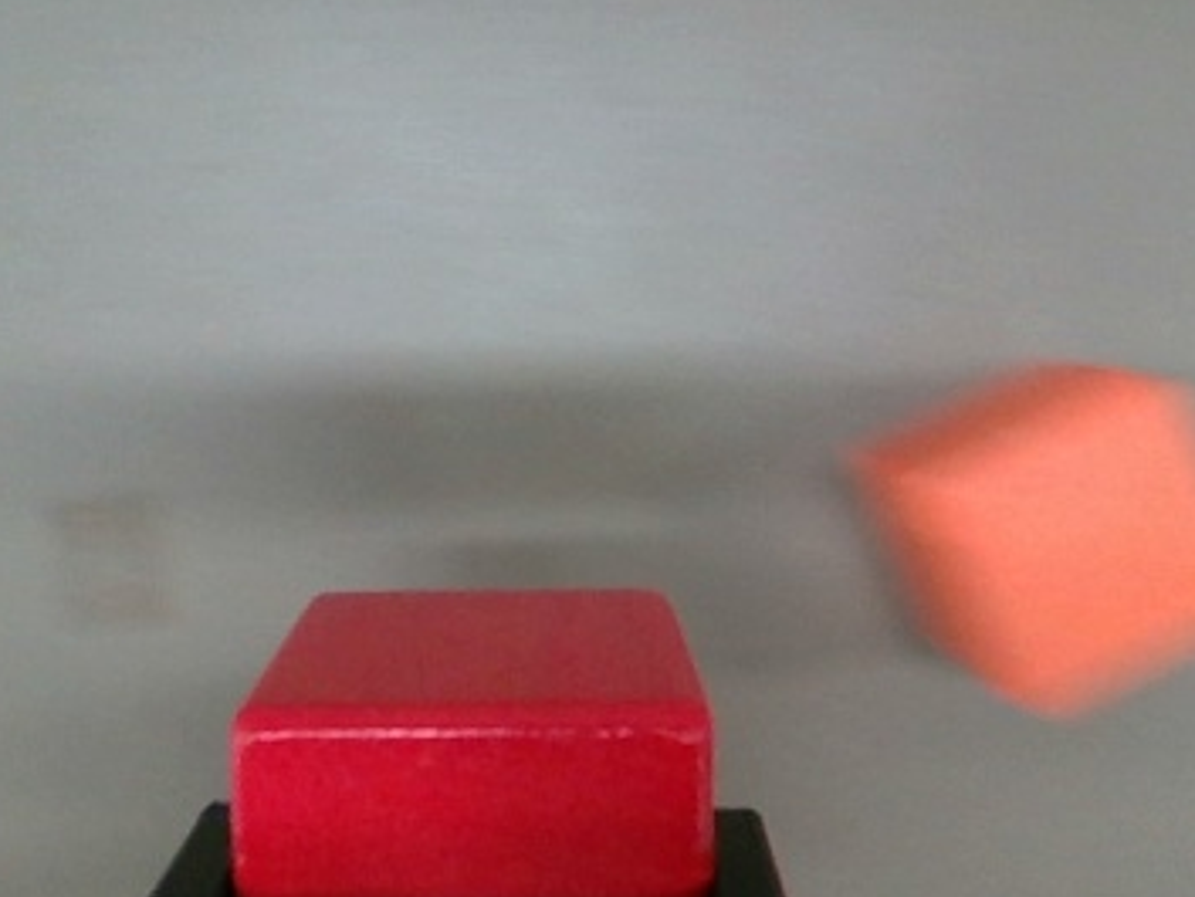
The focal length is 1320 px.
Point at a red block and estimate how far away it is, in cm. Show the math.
Pixel: (468, 858)
Edge pixels: (235, 878), (712, 870)
Size in the image = √((712 − 235)² + (878 − 870)²) = 477 px
Actual size ≈ 4.9 cm
Distance from the camera = focal length × actual size / size in the image = 1320 × 4.9 / 477 = 13.6 cm
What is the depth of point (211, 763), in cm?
27.6
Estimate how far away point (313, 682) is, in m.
0.14
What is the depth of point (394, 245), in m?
0.27
